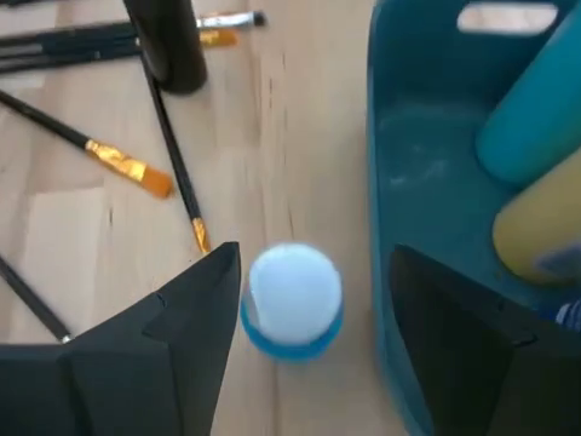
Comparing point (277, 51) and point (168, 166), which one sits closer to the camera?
point (168, 166)

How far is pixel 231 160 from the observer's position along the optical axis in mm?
234

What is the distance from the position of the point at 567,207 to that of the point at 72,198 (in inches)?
9.74

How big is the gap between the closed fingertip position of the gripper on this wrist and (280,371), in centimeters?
10.0

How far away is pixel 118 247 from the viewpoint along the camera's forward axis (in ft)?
0.698

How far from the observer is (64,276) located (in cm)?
20.6

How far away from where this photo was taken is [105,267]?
20.9 cm

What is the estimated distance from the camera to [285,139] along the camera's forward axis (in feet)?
0.788

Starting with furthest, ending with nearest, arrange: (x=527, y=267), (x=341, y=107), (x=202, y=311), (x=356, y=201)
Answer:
(x=341, y=107) → (x=356, y=201) → (x=527, y=267) → (x=202, y=311)

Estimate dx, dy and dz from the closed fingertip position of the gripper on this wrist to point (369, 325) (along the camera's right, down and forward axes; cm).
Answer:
(3.1, 3.5, 9.0)

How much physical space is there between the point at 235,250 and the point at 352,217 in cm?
13.2

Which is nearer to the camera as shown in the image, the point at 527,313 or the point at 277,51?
the point at 527,313

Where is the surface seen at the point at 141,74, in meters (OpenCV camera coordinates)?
(-0.100, -0.095, 0.258)

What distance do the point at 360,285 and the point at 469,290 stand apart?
13.1 cm

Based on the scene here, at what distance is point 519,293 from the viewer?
0.203 m

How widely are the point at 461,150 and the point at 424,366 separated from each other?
0.182 metres

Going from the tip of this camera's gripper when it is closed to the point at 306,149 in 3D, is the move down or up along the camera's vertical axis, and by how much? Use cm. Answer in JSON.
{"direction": "up", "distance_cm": 6.0}

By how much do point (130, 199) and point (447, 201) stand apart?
0.182 metres

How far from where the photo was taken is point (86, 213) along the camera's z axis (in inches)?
8.67

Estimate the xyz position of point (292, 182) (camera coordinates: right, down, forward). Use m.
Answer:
(0.001, -0.021, 0.229)

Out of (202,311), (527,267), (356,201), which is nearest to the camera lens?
(202,311)

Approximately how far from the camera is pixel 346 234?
21.8 cm

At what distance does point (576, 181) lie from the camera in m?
0.153

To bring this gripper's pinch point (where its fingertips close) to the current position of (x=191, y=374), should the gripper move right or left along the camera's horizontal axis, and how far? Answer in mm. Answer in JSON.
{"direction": "left", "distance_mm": 26}

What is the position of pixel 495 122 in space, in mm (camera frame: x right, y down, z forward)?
(112, -52, 214)

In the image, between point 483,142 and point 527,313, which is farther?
point 483,142
